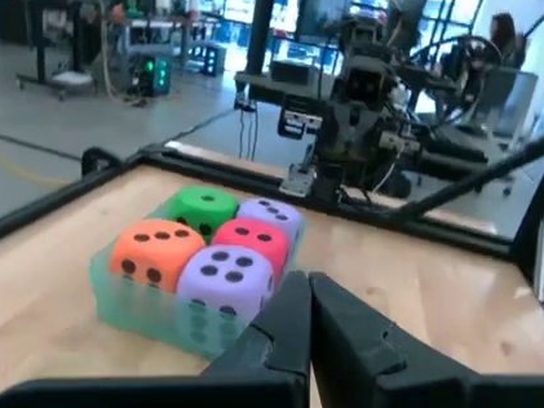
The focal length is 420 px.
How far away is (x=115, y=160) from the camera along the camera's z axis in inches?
29.93

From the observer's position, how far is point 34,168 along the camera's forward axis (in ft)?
8.898

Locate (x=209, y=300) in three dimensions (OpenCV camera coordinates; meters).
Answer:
(-0.054, 0.084, 0.365)

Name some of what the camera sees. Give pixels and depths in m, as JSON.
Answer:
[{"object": "orange die", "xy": [159, 251], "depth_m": 0.413}, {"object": "purple die", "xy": [228, 274], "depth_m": 0.389}]

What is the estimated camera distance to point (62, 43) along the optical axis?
487.3cm

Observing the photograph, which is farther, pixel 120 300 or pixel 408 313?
pixel 408 313

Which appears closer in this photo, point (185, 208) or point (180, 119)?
point (185, 208)

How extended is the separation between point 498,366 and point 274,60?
0.980m

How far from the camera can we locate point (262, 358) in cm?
6.3

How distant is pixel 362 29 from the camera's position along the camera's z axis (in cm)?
71.2

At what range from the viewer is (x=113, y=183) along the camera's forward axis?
28.51 inches

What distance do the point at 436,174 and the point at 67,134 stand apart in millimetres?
3094

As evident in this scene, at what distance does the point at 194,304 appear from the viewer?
0.369 meters

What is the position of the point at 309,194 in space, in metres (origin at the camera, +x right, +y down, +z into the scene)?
(0.070, -0.018, 0.790)

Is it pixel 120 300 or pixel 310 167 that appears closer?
pixel 120 300

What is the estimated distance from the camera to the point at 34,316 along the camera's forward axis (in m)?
0.413

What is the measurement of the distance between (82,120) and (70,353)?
12.450 ft

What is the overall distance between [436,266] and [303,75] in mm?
737
